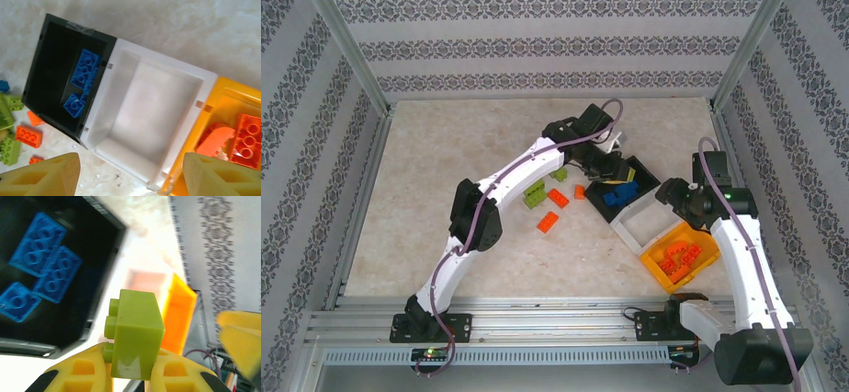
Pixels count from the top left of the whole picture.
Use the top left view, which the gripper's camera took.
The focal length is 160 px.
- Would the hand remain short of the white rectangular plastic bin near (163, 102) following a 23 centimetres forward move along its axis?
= No
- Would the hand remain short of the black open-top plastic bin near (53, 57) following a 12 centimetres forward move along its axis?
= Yes
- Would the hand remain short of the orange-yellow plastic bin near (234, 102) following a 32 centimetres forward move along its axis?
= No
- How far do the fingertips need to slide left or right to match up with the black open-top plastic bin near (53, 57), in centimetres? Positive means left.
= +11.9
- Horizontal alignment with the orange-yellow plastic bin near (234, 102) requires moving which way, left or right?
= right
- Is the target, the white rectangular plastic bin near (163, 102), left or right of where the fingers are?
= right
